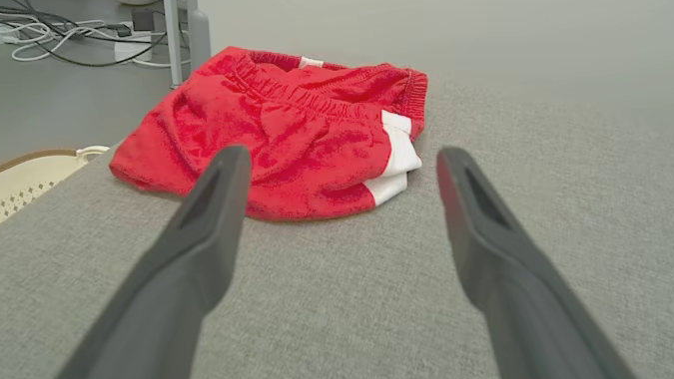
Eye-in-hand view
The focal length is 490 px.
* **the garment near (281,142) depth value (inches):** 12.0
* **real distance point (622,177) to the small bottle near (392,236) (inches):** not visible
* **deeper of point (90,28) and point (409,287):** point (90,28)
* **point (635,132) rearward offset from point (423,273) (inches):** 5.5
